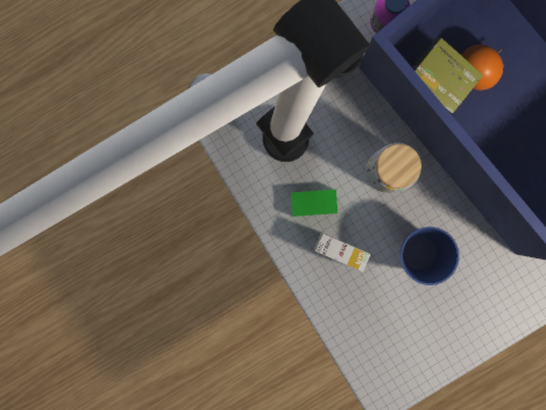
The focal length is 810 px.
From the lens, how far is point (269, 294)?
82.29 inches

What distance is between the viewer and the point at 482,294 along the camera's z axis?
125.6cm

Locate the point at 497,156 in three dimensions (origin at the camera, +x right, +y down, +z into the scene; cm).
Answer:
(34.9, -7.5, 125.5)

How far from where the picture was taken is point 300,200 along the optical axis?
123.4 centimetres

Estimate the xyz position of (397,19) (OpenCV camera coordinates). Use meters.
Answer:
(0.161, -0.239, 1.044)

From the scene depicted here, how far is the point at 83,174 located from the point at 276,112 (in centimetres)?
30.8

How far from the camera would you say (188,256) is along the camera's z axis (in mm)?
2096

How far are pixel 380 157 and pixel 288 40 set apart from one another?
0.494 meters

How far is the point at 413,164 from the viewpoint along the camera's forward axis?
1.115m

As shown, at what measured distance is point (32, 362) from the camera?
210.4 cm

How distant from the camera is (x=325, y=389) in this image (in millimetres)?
2084

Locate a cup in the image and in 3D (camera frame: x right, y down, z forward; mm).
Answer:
(430, 255), at (244, 79, 1255)

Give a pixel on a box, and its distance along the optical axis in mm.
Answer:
(446, 73), 1163 mm

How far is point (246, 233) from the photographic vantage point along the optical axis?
209.3 cm
